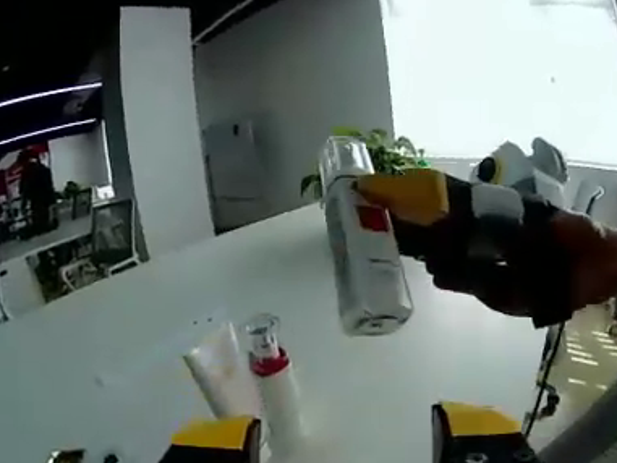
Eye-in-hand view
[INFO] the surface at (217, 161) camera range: 3.71 m
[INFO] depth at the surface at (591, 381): 1.05 m
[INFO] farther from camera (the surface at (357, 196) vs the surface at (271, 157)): the surface at (271, 157)
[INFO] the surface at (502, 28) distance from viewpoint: 1.74 m
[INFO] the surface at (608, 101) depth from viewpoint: 1.40 m
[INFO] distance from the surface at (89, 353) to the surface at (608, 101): 2.69 m
